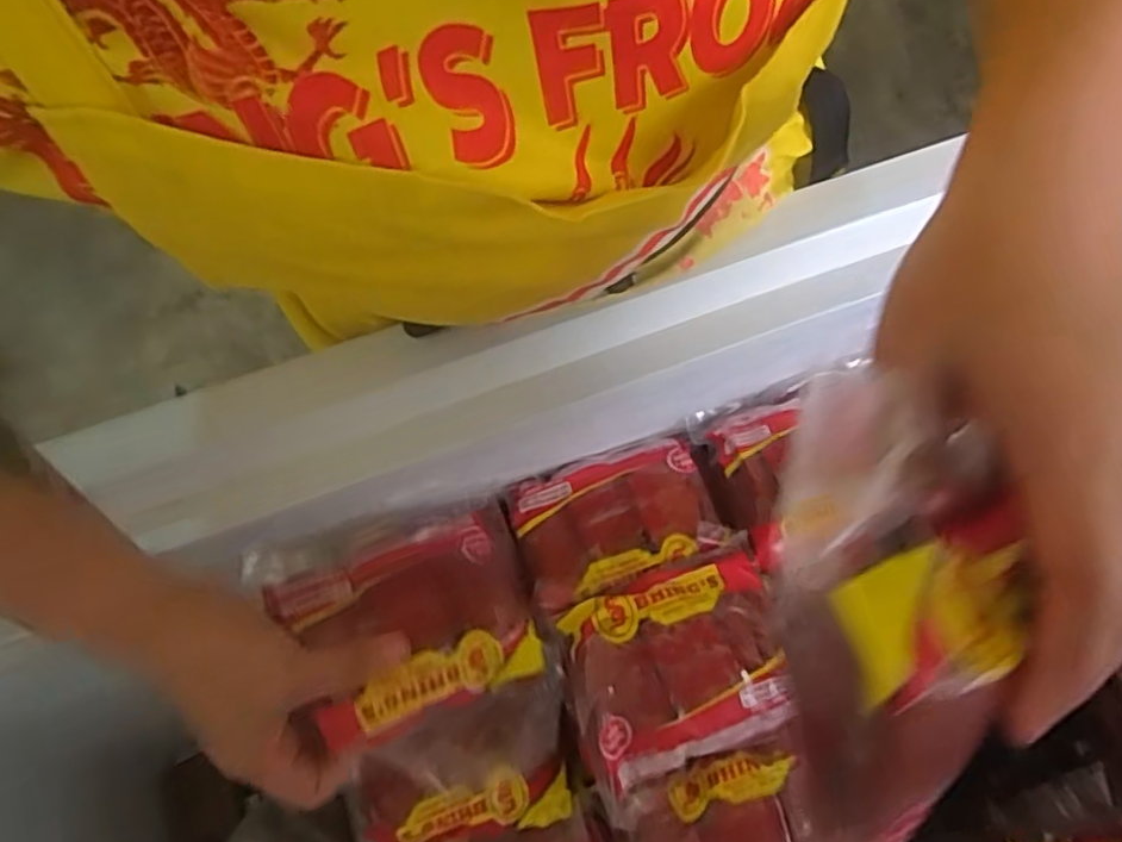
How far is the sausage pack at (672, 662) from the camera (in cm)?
42.9
